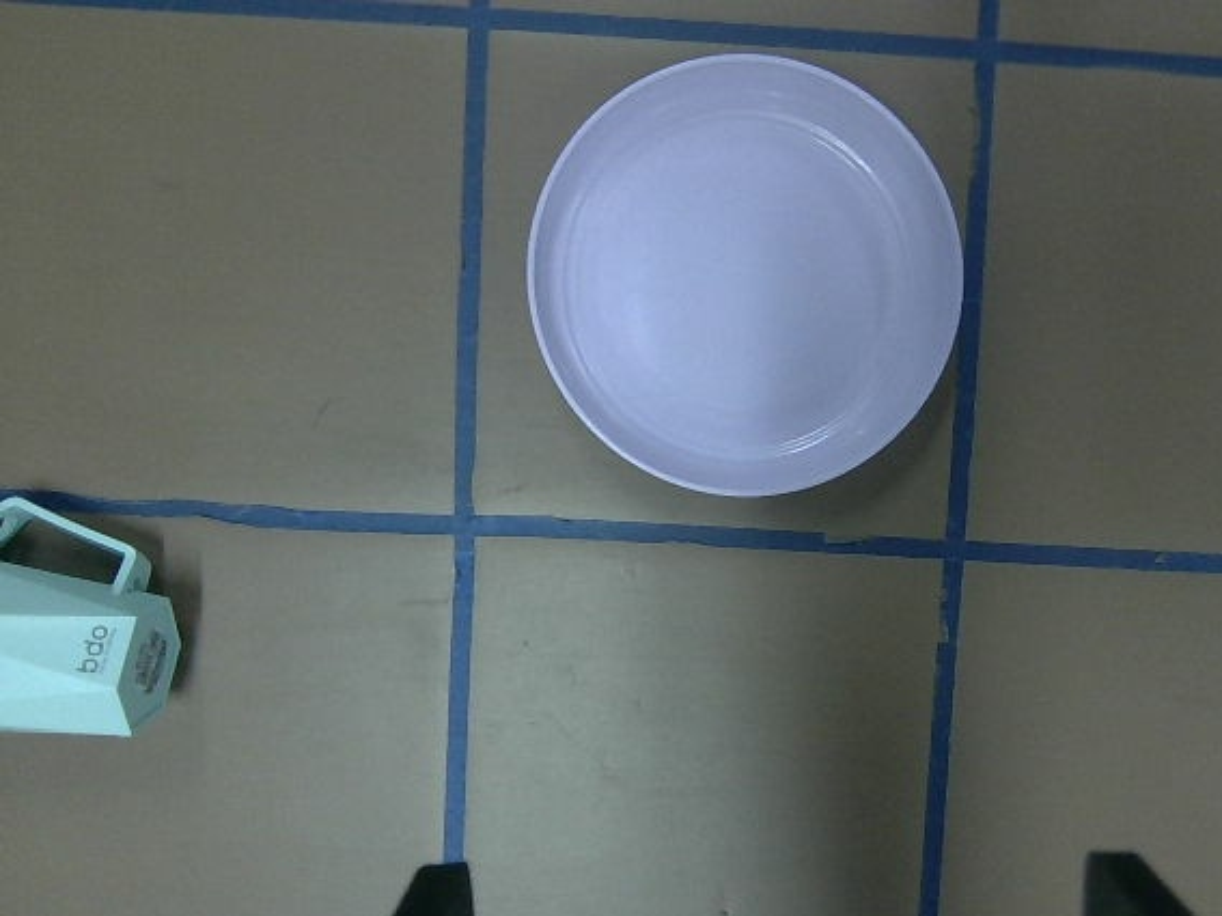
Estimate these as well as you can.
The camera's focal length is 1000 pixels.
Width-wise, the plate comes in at two hundred one millimetres.
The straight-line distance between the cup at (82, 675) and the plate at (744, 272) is three hundred forty-seven millimetres.
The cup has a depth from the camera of four hundred thirty-two millimetres.
